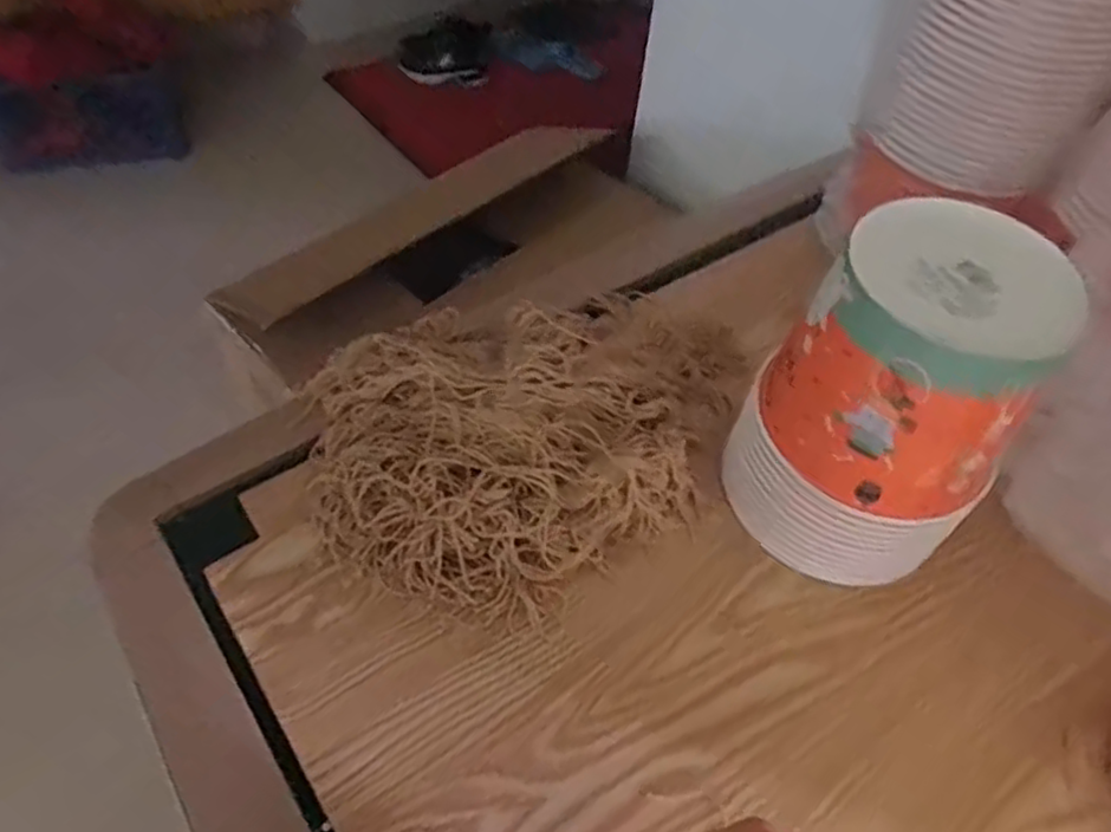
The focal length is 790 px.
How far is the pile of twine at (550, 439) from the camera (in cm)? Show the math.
Endpoints: (305, 386), (733, 386)
Actual size ≈ 32.2 cm
Apparent size = 733 − 305 = 428 px
Distance from the camera = focal length × actual size / apparent size = 790 × 32.2 / 428 = 59.4 cm
